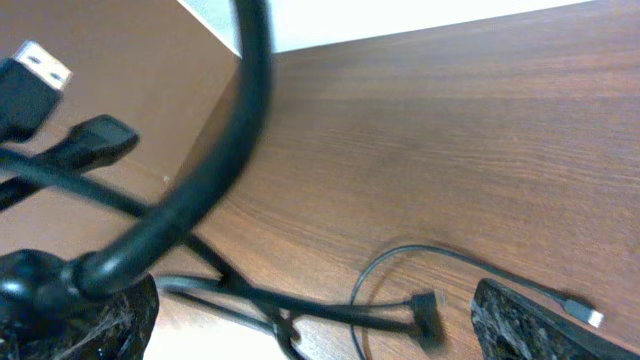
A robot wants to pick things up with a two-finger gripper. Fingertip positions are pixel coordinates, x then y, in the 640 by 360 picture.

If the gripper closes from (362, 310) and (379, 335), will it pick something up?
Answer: No

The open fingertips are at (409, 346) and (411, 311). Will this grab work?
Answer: No

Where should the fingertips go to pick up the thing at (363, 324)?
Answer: [[365, 350], [368, 295]]

